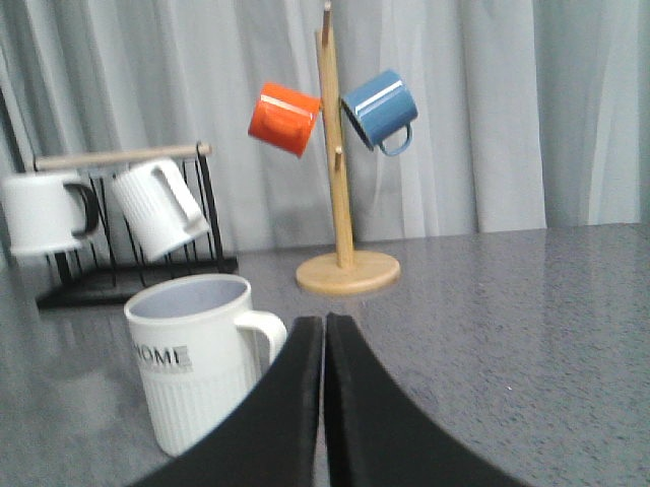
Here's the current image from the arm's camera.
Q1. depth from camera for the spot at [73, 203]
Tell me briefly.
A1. Close to 62.3 centimetres.

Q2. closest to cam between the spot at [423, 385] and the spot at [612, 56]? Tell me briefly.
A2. The spot at [423, 385], I think.

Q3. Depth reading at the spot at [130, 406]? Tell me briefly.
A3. Maybe 39.2 centimetres.

